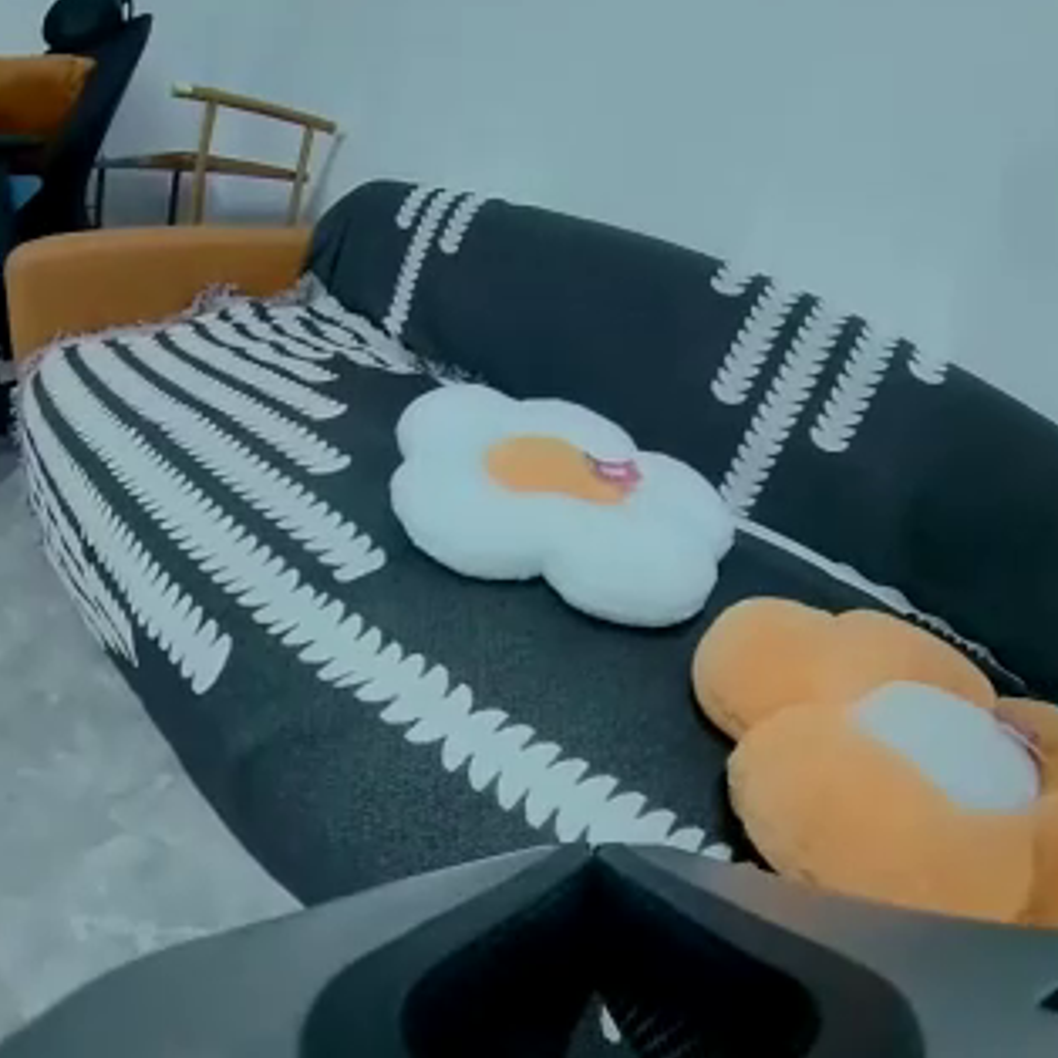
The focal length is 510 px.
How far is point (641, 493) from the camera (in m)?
0.416
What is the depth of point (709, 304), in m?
0.573
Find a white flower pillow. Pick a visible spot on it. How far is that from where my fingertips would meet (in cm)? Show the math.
Where the fingertips would meet: at (614, 832), depth: about 11.0 cm
White flower pillow: at (507, 490), depth: about 38.0 cm
Ahead = object depth - fingertip depth = 38.0 - 11.0 = 27.0 cm
Right of the fingertips: about -6.3 cm
Down from the fingertips: about -13.6 cm
Distance = sqrt(ahead^2 + right^2 + down^2) = sqrt(27.0^2 + (-6.3)^2 + (-13.6)^2) = 30.9 cm
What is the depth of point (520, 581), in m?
0.368
